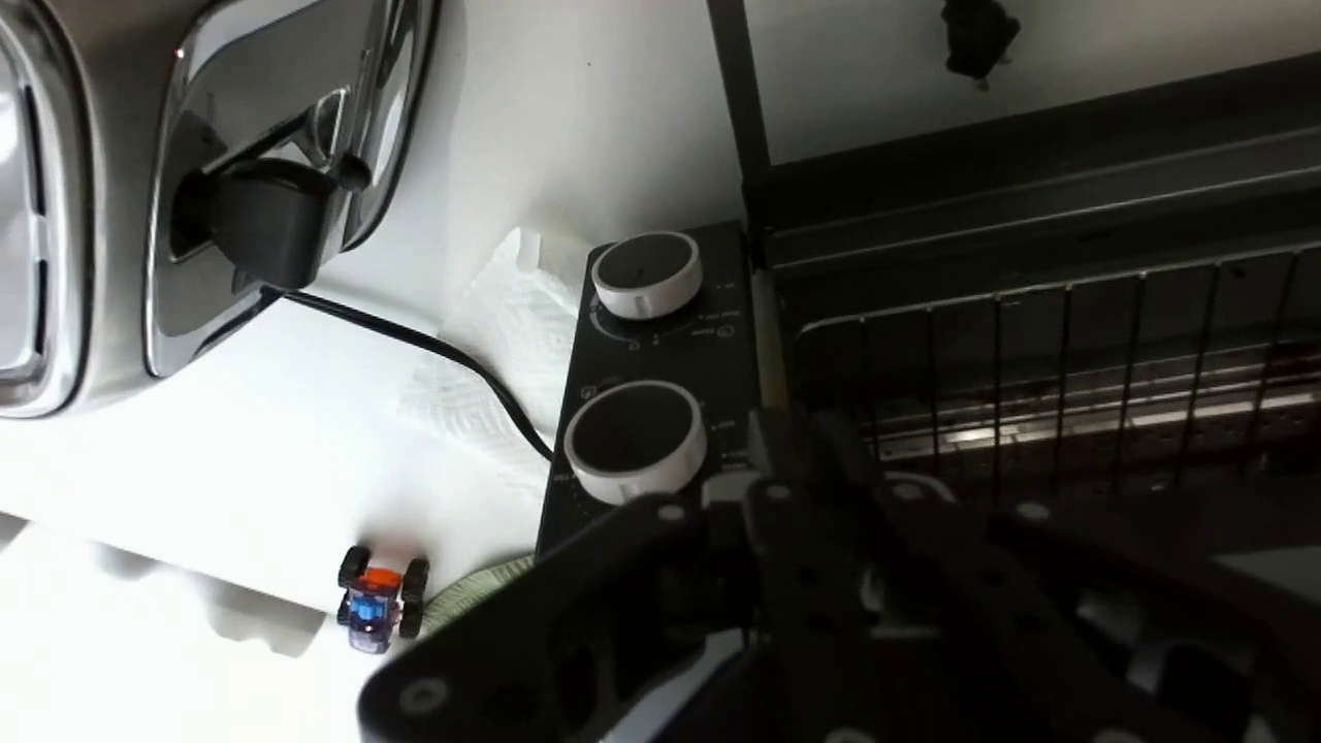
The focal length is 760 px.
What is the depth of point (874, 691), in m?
0.075
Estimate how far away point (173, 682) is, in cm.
51.0
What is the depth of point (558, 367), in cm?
39.9
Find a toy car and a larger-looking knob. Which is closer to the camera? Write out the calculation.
Toy car: at (383, 600), depth ≈ 46.8 cm
Larger-looking knob: at (635, 437), depth ≈ 22.5 cm
Comparison: 22.5 < 46.8
Closer: larger-looking knob
